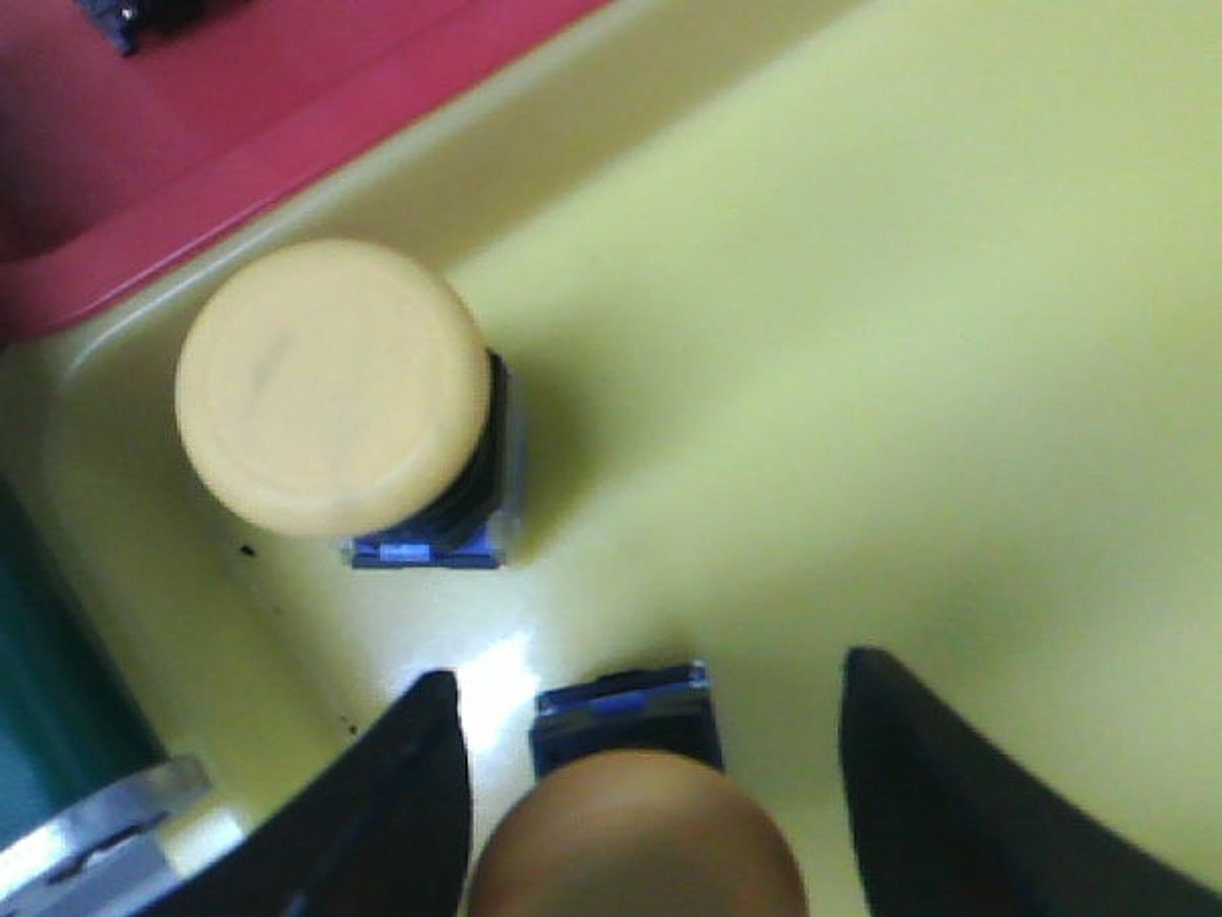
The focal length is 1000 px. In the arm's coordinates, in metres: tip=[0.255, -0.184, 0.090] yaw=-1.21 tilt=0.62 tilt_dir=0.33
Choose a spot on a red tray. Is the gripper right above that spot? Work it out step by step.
Red tray: at (137, 157)
Spot straight below the gripper: (669, 739)
Error right in the image ≈ -0.108 m
Error up in the image ≈ 0.120 m
Image right, in the arm's axes = (cos(yaw), sin(yaw)) = (cos(-1.21), sin(-1.21)) = (0.353, -0.936)
Image up, in the arm's axes = (-sin(yaw), cos(yaw)) = (0.936, 0.353)
Move = error right × image right + error up × image up = -0.108 × (0.353, -0.936) + 0.120 × (0.936, 0.353) = (0.074, 0.143) m
Target = tip + move = (0.255, -0.184) + (0.074, 0.143) = (0.329, -0.041) m
Distance to move = √(0.074² + 0.143²) = 0.161 m
Lined up (within 0.02 m)? 0.161 ≥ 0.02, so no
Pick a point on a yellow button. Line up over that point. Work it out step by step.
Yellow button: at (332, 375)
Spot straight below the gripper: (669, 739)
Error right in the image ≈ -0.042 m
Error up in the image ≈ 0.046 m
Image right, in the arm's axes = (cos(yaw), sin(yaw)) = (cos(-1.21), sin(-1.21)) = (0.353, -0.936)
Image up, in the arm's axes = (-sin(yaw), cos(yaw)) = (0.936, 0.353)
Move = error right × image right + error up × image up = -0.042 × (0.353, -0.936) + 0.046 × (0.936, 0.353) = (0.028, 0.056) m
Target = tip + move = (0.255, -0.184) + (0.028, 0.056) = (0.283, -0.128) m
Distance to move = √(0.028² + 0.056²) = 0.063 m
Lined up to begin with (within 0.02 m)? 0.063 ≥ 0.02, so no
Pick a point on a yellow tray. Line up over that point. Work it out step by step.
Yellow tray: at (891, 314)
Spot straight below the gripper: (669, 739)
Error right in the image ≈ 0.050 m
Error up in the image ≈ 0.084 m
Image right, in the arm's axes = (cos(yaw), sin(yaw)) = (cos(-1.21), sin(-1.21)) = (0.353, -0.936)
Image up, in the arm's axes = (-sin(yaw), cos(yaw)) = (0.936, 0.353)
Move = error right × image right + error up × image up = 0.050 × (0.353, -0.936) + 0.084 × (0.936, 0.353) = (0.096, -0.017) m
Target = tip + move = (0.255, -0.184) + (0.096, -0.017) = (0.351, -0.201) m
Distance to move = √(0.096² + (-0.017)²) = 0.097 m
Lined up to begin with (within 0.02 m)? 0.097 ≥ 0.02, so no
